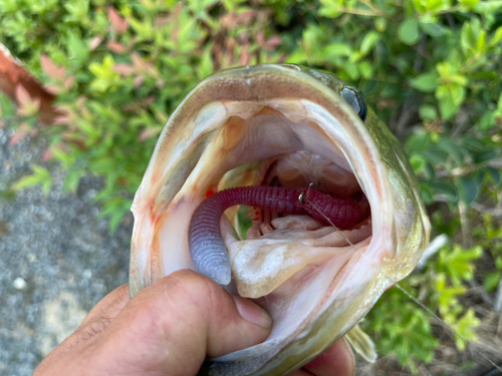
which of the green leaf at (35, 179) and the red soft plastic worm lure does the camera see from farther away
a) the green leaf b) the red soft plastic worm lure
Answer:
a)
